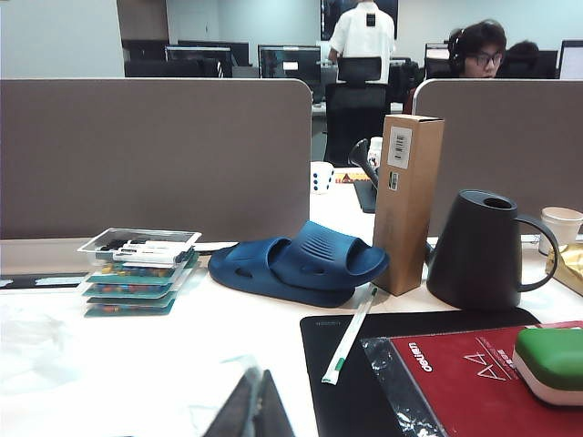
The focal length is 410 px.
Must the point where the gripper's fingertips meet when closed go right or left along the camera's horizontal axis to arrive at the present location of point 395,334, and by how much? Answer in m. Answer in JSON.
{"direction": "right", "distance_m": 0.149}

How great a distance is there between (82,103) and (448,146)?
0.679 metres

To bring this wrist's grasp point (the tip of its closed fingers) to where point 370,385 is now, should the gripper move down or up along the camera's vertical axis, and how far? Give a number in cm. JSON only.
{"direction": "down", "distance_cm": 16.4}

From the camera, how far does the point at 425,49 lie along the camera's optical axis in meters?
4.246

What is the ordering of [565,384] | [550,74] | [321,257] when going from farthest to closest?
[550,74] > [321,257] > [565,384]

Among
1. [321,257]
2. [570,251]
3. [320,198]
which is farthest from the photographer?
[320,198]

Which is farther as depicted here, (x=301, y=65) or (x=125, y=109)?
(x=301, y=65)

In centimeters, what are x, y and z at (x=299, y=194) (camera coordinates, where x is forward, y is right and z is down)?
(82.6, 0.5, -4.6)

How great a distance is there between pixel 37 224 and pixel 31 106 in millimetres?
226

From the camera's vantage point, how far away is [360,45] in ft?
9.379

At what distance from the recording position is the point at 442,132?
64.0cm

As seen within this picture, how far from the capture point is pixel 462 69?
1834 mm

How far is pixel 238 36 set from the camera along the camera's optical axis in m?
5.058

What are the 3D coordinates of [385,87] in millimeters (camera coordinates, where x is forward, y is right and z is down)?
(2732, 586, -852)

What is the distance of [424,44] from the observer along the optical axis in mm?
4531

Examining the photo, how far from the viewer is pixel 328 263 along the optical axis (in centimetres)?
63.9

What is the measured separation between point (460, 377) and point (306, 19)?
5162 mm

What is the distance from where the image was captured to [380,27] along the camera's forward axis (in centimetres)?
280.9

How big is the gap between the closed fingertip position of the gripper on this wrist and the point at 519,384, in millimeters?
507

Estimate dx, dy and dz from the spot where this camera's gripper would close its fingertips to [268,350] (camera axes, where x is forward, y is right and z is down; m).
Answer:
(0.470, -0.030, 0.144)

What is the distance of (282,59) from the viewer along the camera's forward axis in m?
4.071

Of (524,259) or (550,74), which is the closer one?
(524,259)

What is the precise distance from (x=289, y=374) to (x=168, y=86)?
528 mm

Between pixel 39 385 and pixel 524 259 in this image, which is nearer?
pixel 39 385

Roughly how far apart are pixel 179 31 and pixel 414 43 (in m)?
2.764

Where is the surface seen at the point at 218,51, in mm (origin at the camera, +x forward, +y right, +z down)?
(3920, -740, -1564)

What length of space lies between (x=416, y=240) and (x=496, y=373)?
0.239 metres
